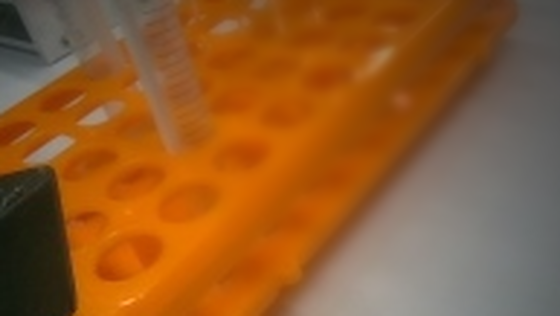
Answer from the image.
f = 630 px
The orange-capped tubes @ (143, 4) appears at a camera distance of 7.0 inches.
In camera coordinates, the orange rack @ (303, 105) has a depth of 8.1 inches.
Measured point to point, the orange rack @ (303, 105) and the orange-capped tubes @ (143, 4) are 2.3 inches apart.
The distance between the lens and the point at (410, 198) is 9.1 inches.
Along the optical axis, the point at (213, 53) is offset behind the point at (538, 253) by 2.0 inches.
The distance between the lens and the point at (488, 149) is 9.6 inches.
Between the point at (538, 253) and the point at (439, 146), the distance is 2.7 inches.
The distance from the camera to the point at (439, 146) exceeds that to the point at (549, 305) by 2.9 inches.
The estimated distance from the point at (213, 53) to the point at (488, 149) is 4.5 inches.
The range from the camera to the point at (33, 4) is 14.9 inches.
